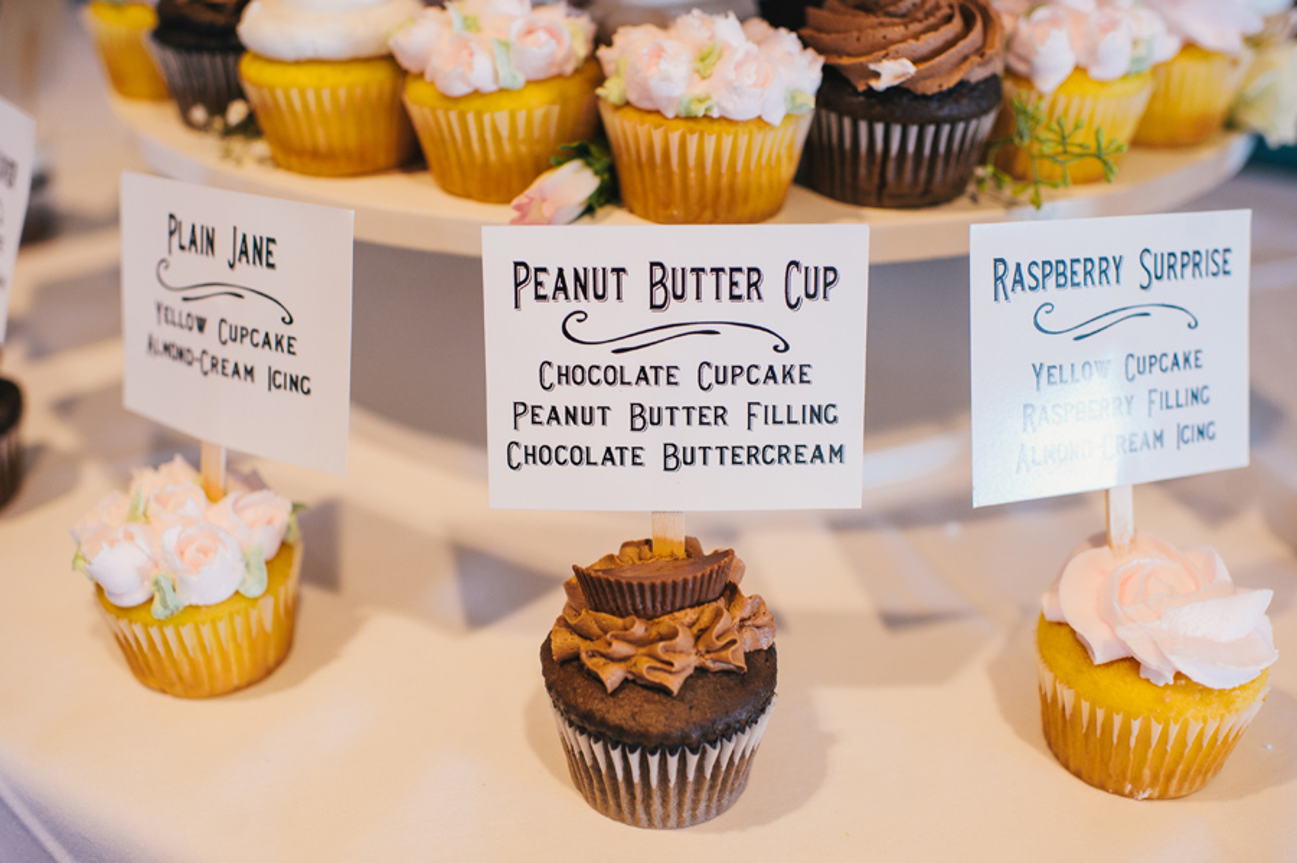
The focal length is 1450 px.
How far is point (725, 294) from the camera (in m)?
0.424
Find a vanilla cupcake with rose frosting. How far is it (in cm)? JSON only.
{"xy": [1149, 666], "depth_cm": 42.6}
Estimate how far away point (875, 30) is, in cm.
49.3
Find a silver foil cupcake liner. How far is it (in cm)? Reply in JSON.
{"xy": [660, 775], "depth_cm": 42.4}
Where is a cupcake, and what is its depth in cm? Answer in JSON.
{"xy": [662, 685], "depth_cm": 41.6}
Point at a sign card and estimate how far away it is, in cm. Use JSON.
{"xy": [675, 366], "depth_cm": 42.7}
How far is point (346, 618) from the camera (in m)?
0.535
